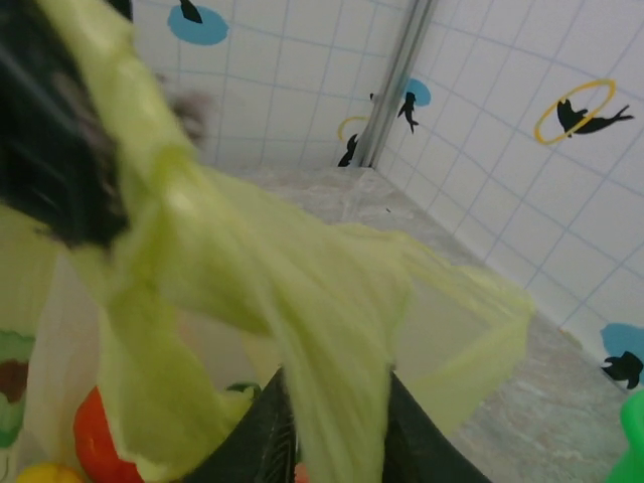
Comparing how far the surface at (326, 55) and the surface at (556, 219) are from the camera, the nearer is the surface at (556, 219).
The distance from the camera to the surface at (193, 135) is 65 centimeters.
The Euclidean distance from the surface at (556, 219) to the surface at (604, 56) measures 21 centimeters.
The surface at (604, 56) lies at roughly 48 centimeters from the camera.
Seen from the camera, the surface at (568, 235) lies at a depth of 53 centimeters.
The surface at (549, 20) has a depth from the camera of 53 centimeters.
